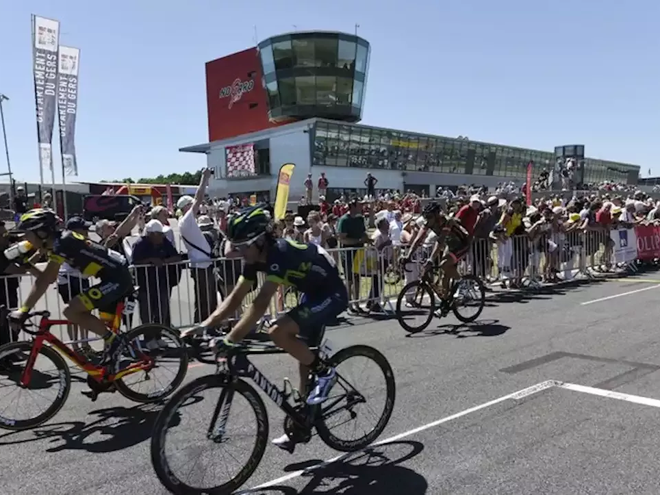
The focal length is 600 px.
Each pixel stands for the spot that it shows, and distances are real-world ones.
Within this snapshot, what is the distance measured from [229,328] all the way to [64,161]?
77.9ft

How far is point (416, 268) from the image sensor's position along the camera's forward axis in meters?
11.4

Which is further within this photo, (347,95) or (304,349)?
(347,95)

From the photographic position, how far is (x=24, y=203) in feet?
87.6

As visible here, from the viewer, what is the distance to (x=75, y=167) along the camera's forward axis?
28673mm

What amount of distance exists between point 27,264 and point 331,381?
386 centimetres

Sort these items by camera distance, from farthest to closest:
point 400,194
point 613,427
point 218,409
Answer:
point 400,194
point 613,427
point 218,409

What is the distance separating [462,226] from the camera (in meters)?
10.9

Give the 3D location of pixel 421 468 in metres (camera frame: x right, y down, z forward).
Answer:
(0.62, 1.51, 4.07)

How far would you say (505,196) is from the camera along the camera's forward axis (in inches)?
732

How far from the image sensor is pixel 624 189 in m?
60.3

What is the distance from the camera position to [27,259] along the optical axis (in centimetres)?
616

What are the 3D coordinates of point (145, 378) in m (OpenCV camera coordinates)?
(-1.77, 1.26, 5.74)

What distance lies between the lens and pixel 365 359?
15.0ft

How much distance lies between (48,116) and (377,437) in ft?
83.5

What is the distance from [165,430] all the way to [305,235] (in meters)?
8.04

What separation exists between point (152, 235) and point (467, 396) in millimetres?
4703

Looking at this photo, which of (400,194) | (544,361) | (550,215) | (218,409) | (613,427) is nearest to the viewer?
(218,409)

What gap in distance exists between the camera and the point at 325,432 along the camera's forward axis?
14.1 ft

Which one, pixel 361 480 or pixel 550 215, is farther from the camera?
pixel 550 215

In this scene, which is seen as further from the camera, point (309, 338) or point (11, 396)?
point (11, 396)

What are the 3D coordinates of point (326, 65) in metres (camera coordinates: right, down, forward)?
(-0.33, -19.53, 63.97)

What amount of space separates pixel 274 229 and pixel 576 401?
3.30 metres
